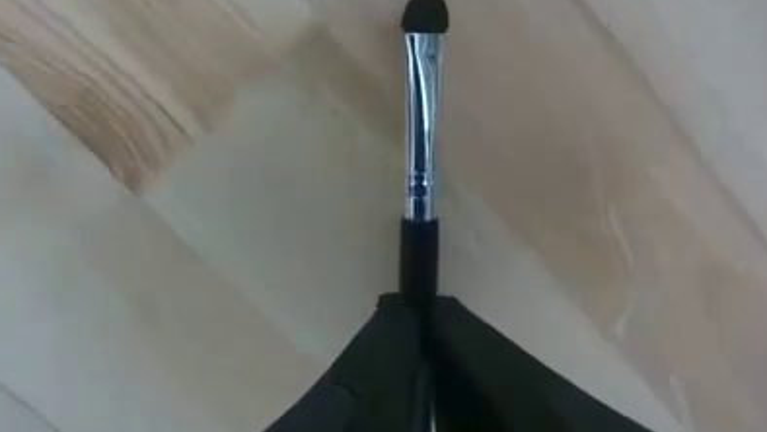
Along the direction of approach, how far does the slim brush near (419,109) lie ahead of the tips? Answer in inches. 0.4 in.
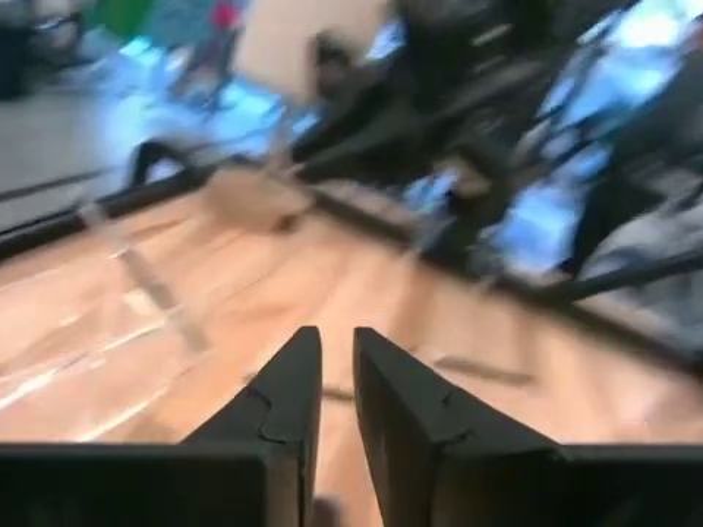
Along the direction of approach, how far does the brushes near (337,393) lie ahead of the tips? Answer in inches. 9.3 in.
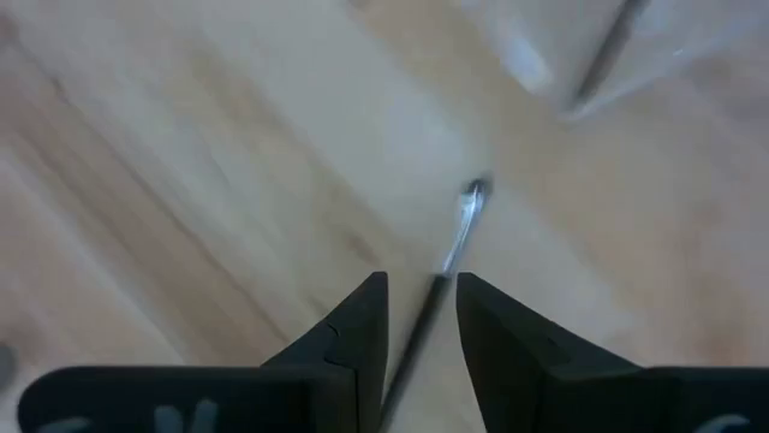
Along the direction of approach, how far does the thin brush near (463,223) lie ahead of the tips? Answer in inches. 1.2 in.
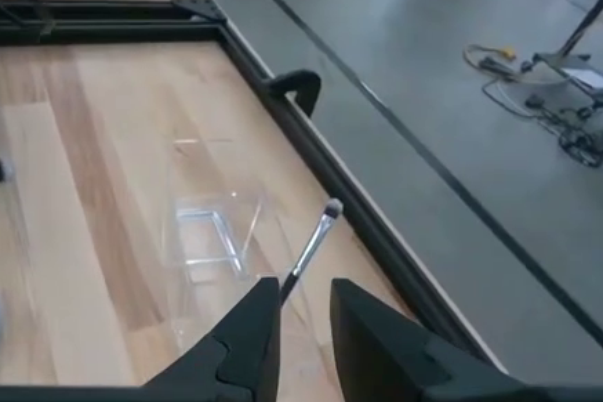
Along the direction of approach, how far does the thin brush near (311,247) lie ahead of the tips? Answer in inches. 5.9 in.
